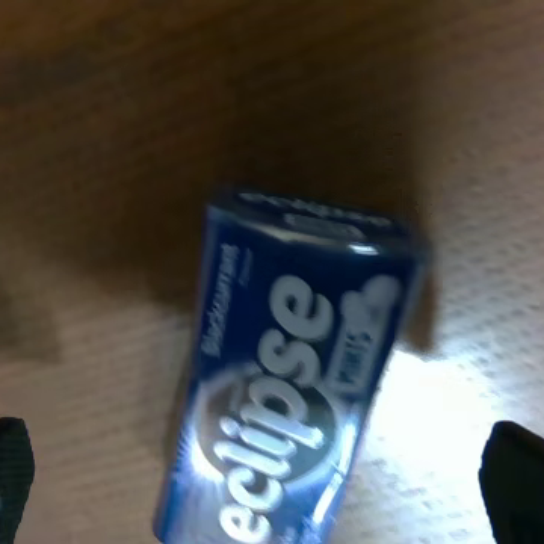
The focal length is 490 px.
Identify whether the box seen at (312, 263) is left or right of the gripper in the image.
I'd say right.
